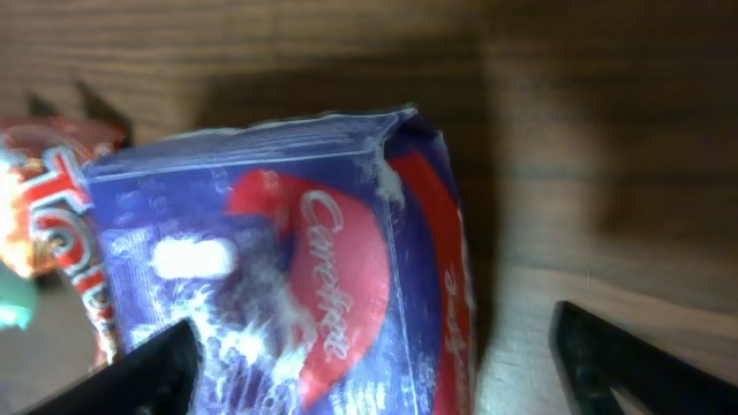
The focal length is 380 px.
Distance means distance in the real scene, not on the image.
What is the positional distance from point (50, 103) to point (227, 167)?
0.184 m

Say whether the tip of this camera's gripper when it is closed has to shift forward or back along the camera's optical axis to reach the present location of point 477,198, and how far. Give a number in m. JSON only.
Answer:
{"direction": "forward", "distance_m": 0.029}

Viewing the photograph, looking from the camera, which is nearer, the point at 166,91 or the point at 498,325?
the point at 498,325

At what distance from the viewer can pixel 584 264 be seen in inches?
4.55

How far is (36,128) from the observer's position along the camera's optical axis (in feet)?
0.578

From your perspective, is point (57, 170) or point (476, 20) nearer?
point (476, 20)

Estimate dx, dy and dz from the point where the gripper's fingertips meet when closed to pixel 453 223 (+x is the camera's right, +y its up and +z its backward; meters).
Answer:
(0.025, 0.030, -0.009)

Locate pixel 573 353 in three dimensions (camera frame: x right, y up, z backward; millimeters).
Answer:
(48, -34, -85)

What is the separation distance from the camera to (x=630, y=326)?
4.53 inches

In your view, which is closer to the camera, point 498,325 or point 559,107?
point 559,107

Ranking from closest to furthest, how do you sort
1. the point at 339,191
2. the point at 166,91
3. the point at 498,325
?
the point at 339,191 < the point at 498,325 < the point at 166,91

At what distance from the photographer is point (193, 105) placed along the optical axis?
0.535 feet

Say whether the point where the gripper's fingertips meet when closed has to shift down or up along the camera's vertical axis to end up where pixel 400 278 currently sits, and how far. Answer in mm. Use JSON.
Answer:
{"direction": "up", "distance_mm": 18}

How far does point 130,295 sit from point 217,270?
41 millimetres

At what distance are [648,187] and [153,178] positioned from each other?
13.8 cm

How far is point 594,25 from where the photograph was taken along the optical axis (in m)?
0.099

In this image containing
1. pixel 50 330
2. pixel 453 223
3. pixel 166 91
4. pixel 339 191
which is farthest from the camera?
pixel 50 330

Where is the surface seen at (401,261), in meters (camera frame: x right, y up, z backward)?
(0.008, -0.013, -0.086)

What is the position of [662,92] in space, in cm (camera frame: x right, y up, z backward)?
(7.8, 3.0, -9.7)

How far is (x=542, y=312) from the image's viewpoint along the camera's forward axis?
4.92 inches

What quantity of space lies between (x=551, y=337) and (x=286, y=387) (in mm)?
88

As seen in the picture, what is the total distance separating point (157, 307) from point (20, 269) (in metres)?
0.163

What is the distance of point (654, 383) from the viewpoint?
0.204ft

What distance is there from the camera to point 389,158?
8.4cm

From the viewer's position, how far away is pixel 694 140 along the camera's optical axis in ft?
0.317

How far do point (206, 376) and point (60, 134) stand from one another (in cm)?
14.7

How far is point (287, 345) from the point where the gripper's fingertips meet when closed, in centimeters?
2.0
